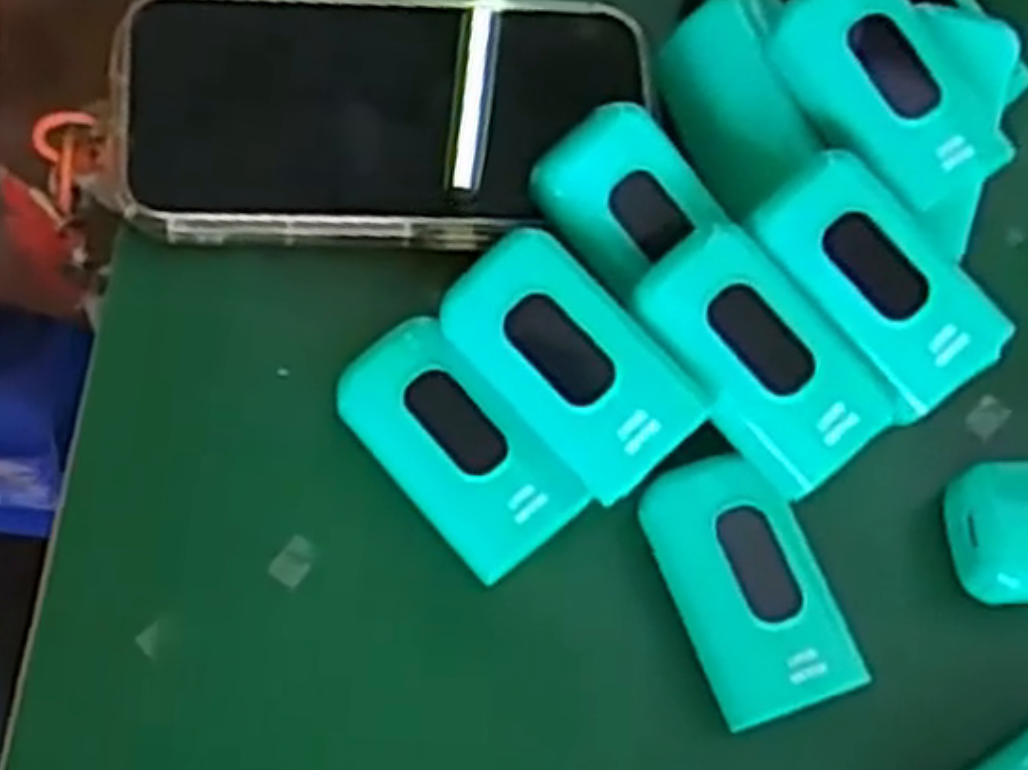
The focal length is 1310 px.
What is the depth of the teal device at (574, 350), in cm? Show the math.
Opposite edges: (479, 259), (666, 460)
Actual size ≈ 6.8 cm
Apparent size = √((666 − 479)² + (460 − 259)²) = 275 px
Distance from the camera = focal length × actual size ÷ apparent size = 1310 × 6.8 ÷ 275 = 32.4 cm
